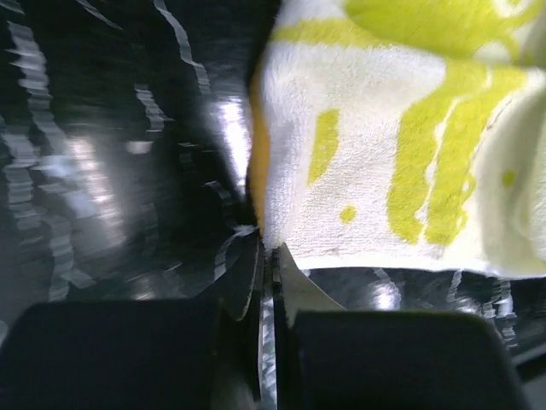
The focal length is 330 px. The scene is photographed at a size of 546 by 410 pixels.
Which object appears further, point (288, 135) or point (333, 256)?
point (333, 256)

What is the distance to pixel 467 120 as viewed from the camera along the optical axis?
163 millimetres

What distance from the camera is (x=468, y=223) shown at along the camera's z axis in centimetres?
18.4

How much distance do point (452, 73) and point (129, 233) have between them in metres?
0.16

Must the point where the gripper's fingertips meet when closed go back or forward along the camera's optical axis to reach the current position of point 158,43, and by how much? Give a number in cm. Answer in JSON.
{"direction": "back", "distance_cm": 2.2}

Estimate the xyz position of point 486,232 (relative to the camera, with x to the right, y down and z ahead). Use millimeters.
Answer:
(122, 14, 189)

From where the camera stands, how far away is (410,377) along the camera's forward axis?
3.0 centimetres

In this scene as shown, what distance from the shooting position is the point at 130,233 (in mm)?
145

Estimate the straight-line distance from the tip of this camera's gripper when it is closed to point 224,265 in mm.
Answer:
26

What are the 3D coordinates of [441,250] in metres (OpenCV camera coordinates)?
(0.093, 0.024, 0.185)

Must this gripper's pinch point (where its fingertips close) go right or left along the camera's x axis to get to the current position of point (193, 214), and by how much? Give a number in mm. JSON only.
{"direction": "left", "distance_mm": 35}

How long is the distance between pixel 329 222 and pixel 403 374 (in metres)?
0.13

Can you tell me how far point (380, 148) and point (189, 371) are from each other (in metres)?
0.14

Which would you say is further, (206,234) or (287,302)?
(206,234)

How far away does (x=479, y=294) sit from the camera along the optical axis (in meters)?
0.21

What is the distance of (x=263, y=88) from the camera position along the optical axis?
0.448 ft

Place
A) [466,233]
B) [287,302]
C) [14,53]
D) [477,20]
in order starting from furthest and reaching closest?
[466,233] → [477,20] → [14,53] → [287,302]

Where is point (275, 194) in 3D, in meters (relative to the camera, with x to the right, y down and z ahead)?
(0.000, -0.006, 0.142)

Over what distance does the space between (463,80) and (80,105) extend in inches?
6.55

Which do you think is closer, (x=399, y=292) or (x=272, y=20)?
(x=272, y=20)

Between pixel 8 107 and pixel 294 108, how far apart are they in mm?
107

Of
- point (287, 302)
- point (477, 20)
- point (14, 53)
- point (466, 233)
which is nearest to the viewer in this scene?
point (287, 302)

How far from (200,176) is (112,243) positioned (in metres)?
0.05

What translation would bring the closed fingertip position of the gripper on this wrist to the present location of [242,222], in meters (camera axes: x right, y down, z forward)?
(-0.013, -0.013, 0.008)

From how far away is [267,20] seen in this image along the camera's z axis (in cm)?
13.5

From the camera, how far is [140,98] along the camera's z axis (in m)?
0.13

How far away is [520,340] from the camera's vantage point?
23.9 centimetres
